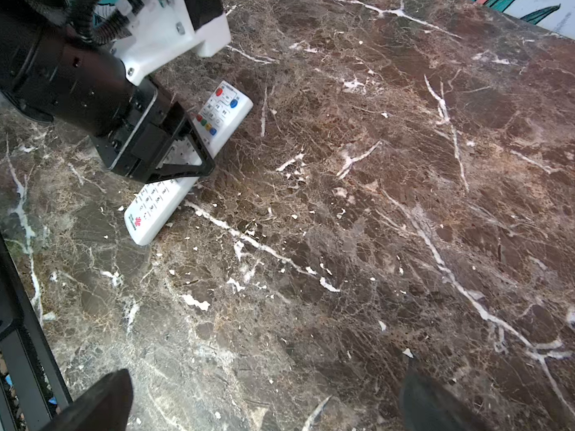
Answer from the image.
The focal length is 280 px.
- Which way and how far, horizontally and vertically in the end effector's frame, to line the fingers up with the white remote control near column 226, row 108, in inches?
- The gripper should go 1.3 inches to the left and 2.5 inches up.
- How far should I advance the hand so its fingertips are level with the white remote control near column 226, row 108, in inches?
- Approximately 9.2 inches.
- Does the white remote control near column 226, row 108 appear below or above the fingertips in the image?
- The white remote control near column 226, row 108 appears above the fingertips in the image.
